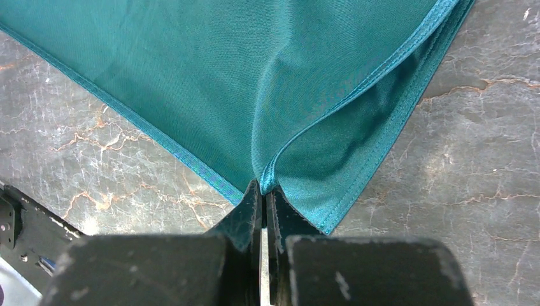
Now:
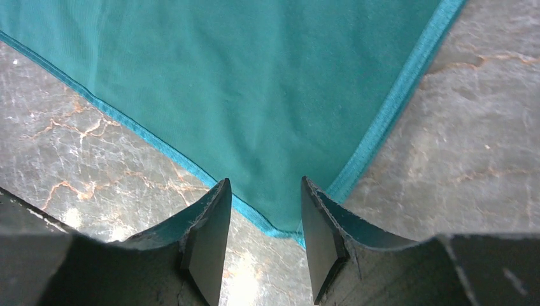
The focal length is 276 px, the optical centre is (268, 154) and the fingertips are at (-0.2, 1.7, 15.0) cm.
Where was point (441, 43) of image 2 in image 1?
[444, 66]
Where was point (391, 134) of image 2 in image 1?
[395, 154]
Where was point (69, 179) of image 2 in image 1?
[88, 190]
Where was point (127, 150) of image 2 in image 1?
[142, 164]
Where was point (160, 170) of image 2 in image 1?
[173, 184]
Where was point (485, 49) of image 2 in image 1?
[490, 73]
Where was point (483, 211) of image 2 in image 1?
[491, 235]
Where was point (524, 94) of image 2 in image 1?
[531, 117]
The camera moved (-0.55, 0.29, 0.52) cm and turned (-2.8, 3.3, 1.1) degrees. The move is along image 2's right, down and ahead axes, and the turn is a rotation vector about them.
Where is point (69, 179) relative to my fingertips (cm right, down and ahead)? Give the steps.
Same point in image 1: (88, 190)
Lens distortion: small
With the camera's turn undone = (88, 190) rotated by (2.8, -3.3, -1.1) degrees = (66, 181)
Parallax in x = 66 - 69 = -3 px, too small to triangulate
Depth ≈ 28.9 cm
Right of the camera ≈ -21.1 cm
Down from the camera ≈ 2.7 cm
From the fingertips = (right, down, depth) - fingertips = (-21.1, 2.7, 28.9) - (-0.2, 1.7, 15.0) = (-20.9, 1.0, 13.9) cm
Is that point where the fingertips would close? no
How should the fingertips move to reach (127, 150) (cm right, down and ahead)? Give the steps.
Same point in image 1: (142, 164)
Lens distortion: small
With the camera's turn undone = (142, 164) rotated by (2.8, -3.3, -1.1) degrees = (122, 153)
Parallax in x = 122 - 127 = -5 px, too small to triangulate
Depth ≈ 24.8 cm
Right of the camera = (x - centre x) · depth / focal length = (127 - 268) · 24.8 / 276 = -12.7 cm
Down from the camera = (y - centre y) · depth / focal length = (150 - 154) · 24.8 / 276 = -0.4 cm
From the fingertips = (right, down, depth) - fingertips = (-12.7, -0.4, 24.8) - (-0.2, 1.7, 15.0) = (-12.5, -2.1, 9.8) cm
Is that point where the fingertips would close? no
